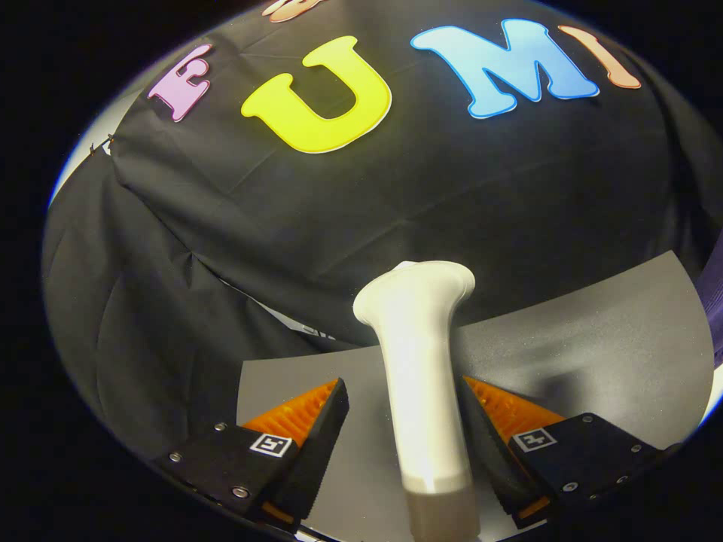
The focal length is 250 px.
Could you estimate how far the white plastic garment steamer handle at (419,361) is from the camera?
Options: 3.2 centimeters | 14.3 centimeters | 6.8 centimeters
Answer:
14.3 centimeters
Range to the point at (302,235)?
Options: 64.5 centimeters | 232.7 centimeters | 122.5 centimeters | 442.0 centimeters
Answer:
64.5 centimeters
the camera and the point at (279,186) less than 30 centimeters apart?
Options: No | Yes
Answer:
No
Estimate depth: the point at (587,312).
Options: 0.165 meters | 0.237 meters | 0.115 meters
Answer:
0.115 meters
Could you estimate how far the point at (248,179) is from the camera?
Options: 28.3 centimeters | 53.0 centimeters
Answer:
53.0 centimeters
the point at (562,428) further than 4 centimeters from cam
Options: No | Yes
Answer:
Yes
